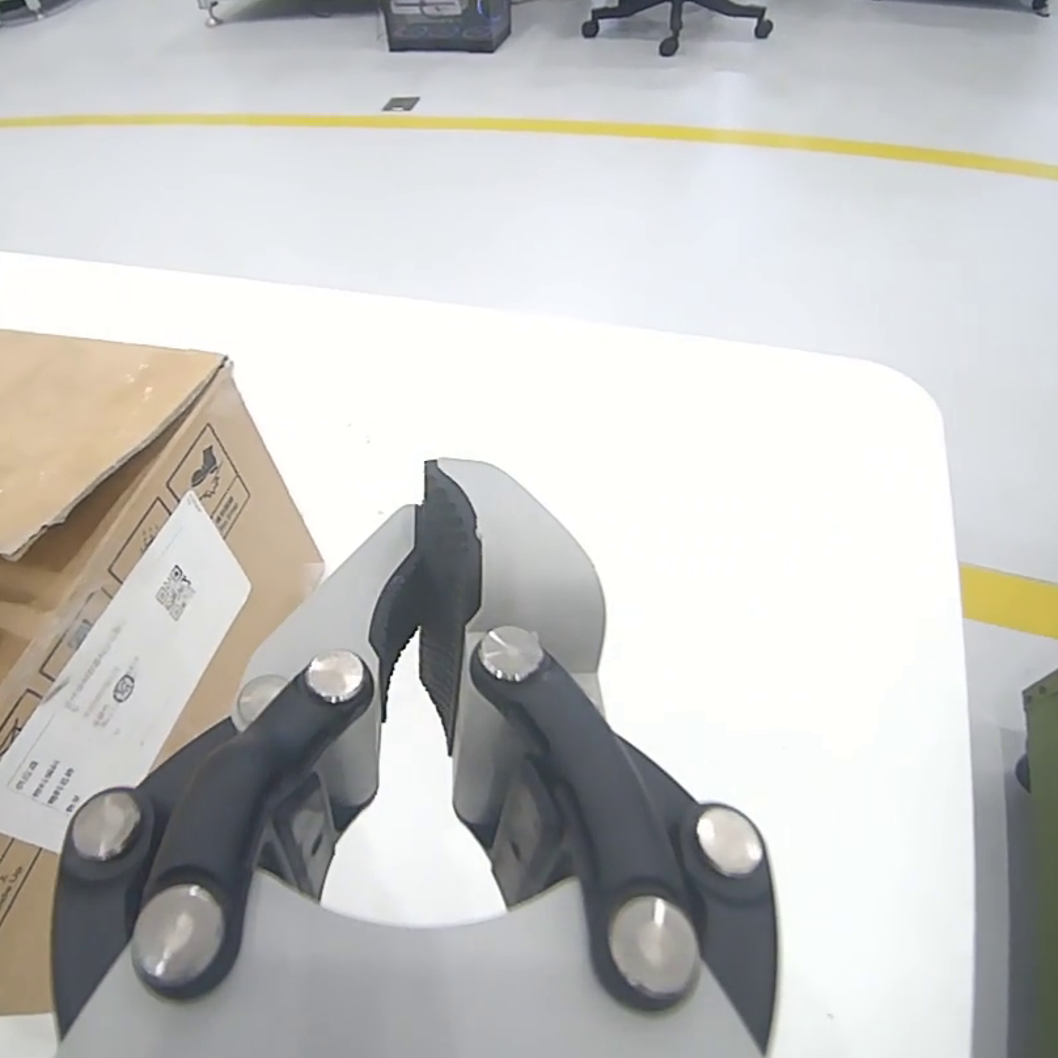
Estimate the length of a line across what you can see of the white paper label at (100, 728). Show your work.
Physical span ≈ 12.8 cm
Endpoints: (24, 839), (226, 546)
Apparent span = √((226 - 24)² + (839 - 546)²) = 356 px
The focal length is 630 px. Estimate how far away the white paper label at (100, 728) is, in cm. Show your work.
Depth = focal length · physical span / apparent span = 630 · 12.8 / 356 = 22.7 cm
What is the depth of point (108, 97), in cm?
260.5
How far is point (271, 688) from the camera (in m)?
0.086
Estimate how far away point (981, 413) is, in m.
1.138
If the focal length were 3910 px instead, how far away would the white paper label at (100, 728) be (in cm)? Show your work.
Depth = focal length · physical span / apparent span = 3910 · 12.8 / 356 = 140.6 cm
